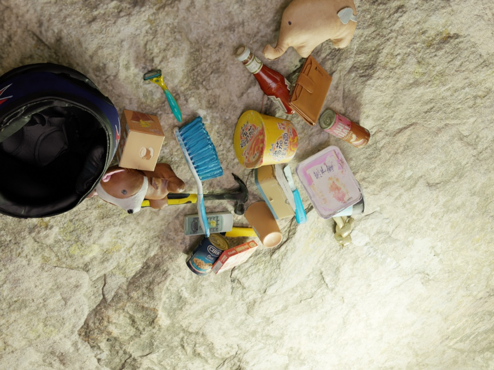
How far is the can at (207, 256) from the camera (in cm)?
132.4
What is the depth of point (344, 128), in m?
1.22
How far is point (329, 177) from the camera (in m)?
1.26
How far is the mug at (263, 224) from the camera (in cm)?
130.6
